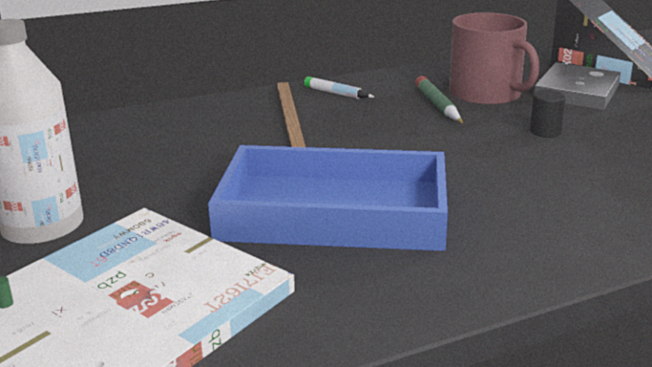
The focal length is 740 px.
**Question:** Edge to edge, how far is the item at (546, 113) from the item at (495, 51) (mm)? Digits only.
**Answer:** 46

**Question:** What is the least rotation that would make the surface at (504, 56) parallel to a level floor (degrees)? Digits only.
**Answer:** 90

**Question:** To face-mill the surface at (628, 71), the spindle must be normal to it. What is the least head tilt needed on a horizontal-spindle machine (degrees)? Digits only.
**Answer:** 0

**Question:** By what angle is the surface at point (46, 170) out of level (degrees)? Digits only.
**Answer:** 90

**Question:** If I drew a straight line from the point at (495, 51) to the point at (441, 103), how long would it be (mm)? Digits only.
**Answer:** 91

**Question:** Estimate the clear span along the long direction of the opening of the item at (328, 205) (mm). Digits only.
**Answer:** 180

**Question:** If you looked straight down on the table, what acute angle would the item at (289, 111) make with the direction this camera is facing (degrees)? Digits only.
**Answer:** 7

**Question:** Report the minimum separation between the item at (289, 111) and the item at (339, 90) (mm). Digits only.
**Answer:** 20

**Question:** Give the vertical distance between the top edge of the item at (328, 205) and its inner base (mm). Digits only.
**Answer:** 29

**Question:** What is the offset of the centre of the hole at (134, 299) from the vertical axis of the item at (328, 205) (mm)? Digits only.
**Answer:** 202

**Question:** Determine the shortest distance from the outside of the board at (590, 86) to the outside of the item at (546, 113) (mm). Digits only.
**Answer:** 80

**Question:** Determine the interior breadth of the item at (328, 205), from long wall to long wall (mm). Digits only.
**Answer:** 100

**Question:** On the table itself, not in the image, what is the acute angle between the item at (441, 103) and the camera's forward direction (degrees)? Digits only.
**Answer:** 12

